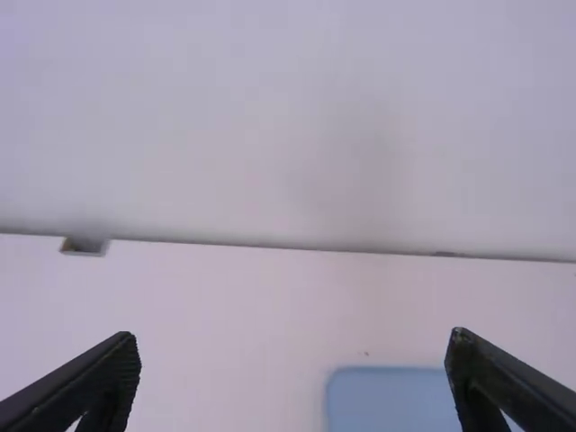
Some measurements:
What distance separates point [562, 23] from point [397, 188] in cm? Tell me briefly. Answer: As the crow flies, point [562, 23] to point [397, 188] is 23.1 cm.
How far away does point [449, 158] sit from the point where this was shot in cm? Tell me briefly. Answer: The camera sees point [449, 158] at a depth of 43.4 cm.
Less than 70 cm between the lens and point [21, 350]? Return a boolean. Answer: True
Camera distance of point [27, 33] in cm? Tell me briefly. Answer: Along the camera's viewing axis, point [27, 33] is 32.5 cm out.
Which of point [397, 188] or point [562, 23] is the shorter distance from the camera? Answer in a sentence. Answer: Looking at point [397, 188] and point [562, 23], the camera sits closer to point [562, 23].
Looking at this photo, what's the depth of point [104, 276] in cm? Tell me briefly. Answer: The camera's distance to point [104, 276] comes out to 50.0 cm.
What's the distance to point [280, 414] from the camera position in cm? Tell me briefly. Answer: In camera coordinates, point [280, 414] has a depth of 41.3 cm.
